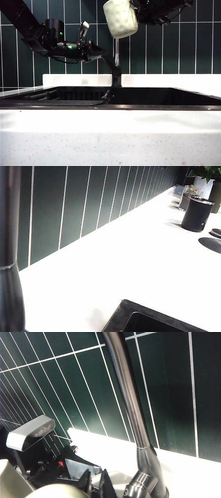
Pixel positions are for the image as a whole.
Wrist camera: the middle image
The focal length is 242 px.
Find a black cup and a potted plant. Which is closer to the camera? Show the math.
Black cup: pixel (197, 214), depth ≈ 84.9 cm
Potted plant: pixel (214, 166), depth ≈ 128.6 cm
Comparison: 84.9 < 128.6
Closer to the camera: black cup
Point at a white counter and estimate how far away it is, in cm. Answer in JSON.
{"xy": [139, 267], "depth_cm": 53.2}
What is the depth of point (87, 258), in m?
0.490
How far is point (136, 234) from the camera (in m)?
0.730
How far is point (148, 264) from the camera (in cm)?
55.5
